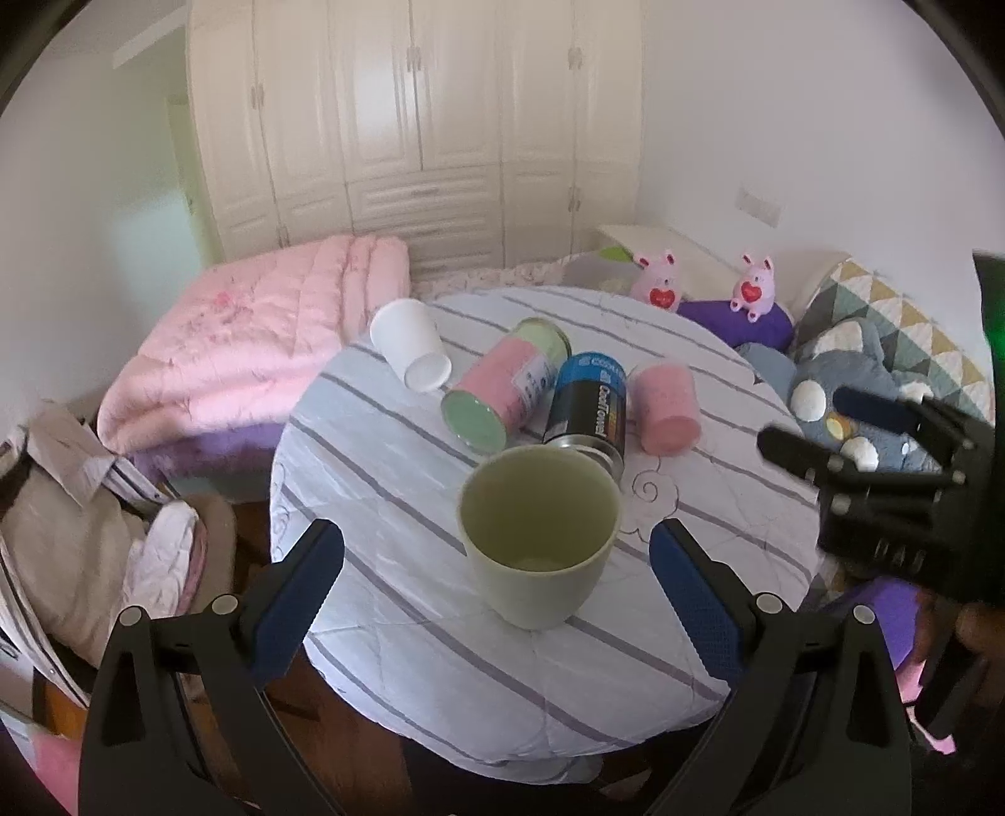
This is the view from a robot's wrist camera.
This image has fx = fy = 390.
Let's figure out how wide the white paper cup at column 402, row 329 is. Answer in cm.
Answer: About 5.9 centimetres
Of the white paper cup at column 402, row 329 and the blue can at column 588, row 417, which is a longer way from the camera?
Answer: The white paper cup
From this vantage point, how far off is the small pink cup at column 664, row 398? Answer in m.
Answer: About 0.300 metres
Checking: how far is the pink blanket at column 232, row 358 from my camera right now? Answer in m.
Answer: About 0.760 metres
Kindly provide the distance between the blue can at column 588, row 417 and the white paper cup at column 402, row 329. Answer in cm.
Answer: About 20.9 centimetres
